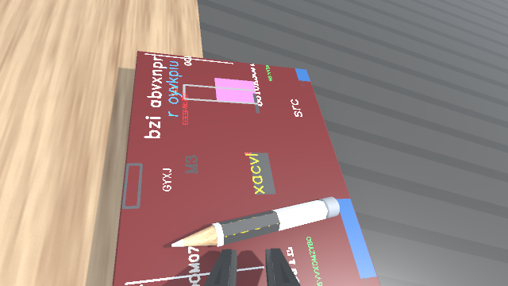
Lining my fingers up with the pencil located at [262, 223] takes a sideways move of 0.2 in to the right.
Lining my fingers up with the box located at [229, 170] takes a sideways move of 0.5 in to the left.
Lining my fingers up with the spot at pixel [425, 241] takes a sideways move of 4.8 in to the right.
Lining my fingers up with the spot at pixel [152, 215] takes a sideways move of 1.8 in to the left.
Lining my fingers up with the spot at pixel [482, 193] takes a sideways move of 7.7 in to the right.
